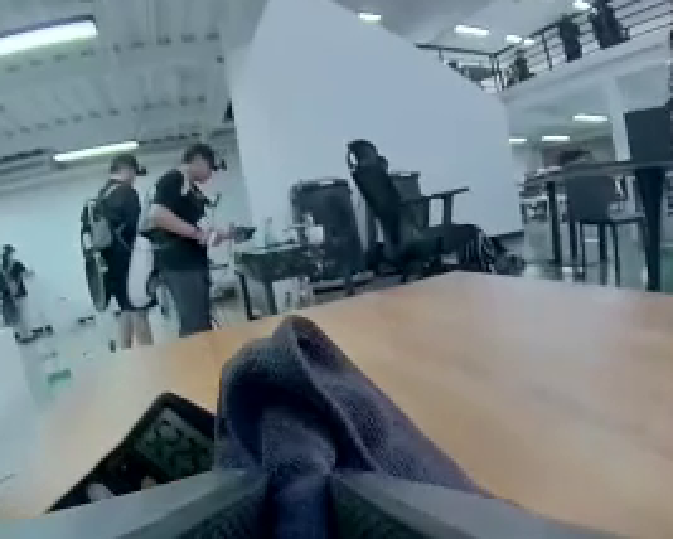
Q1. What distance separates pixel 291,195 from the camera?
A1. Pixel 291,195 sits about 3470 millimeters away.

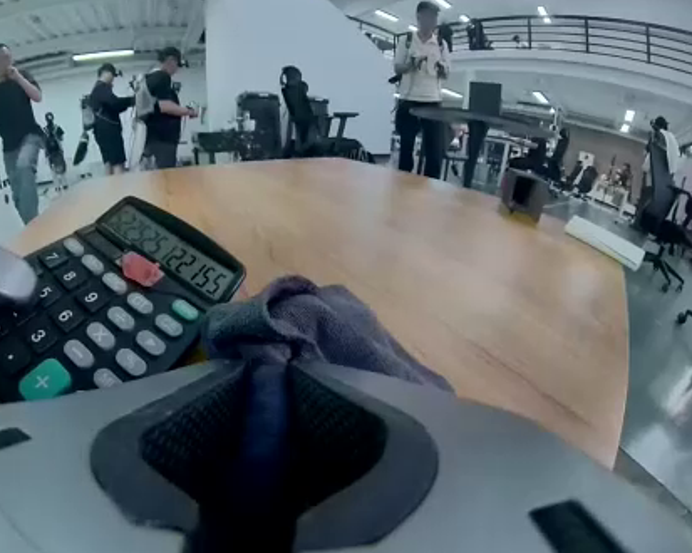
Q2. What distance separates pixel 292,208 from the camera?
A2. Pixel 292,208 sits about 389 millimeters away.

